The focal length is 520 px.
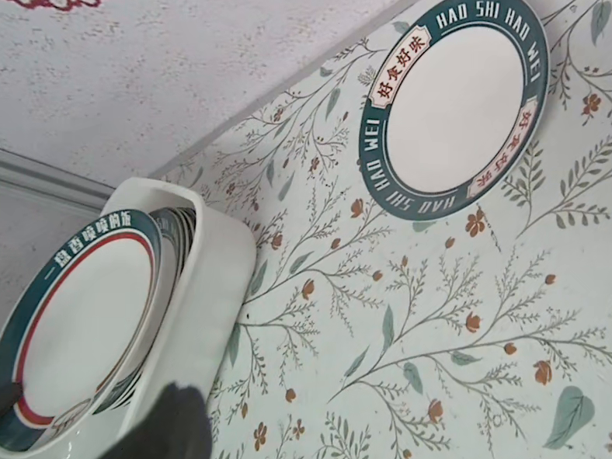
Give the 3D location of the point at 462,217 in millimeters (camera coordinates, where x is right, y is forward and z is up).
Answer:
(107, 353, 7)

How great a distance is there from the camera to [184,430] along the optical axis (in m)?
0.103

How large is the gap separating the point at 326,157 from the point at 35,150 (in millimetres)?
499

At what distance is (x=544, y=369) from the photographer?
0.921 feet

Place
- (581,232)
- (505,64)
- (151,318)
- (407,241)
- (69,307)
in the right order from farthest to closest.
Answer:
(69,307) > (151,318) > (407,241) > (505,64) > (581,232)

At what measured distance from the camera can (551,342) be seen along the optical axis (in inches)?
11.04

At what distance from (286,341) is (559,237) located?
251 mm

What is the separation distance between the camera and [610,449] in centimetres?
24.4

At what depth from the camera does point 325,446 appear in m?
0.403

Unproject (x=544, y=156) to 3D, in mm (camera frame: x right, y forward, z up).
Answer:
(151, 309, 41)

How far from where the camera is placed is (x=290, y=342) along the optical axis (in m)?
0.467

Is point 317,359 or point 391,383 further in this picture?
point 317,359

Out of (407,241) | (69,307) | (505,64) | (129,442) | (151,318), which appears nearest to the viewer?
(129,442)

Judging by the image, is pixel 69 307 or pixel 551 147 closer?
pixel 551 147

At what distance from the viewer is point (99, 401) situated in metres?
0.484

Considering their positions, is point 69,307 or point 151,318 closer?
point 151,318

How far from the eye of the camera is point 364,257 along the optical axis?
0.423 metres

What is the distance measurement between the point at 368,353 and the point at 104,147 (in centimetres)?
56.3

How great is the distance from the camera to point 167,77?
0.678 metres

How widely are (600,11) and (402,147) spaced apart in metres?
0.180

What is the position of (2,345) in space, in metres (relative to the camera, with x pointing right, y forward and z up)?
(-0.243, 0.572, -0.083)

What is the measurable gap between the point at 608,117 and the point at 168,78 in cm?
53.8

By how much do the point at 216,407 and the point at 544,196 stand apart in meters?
0.340
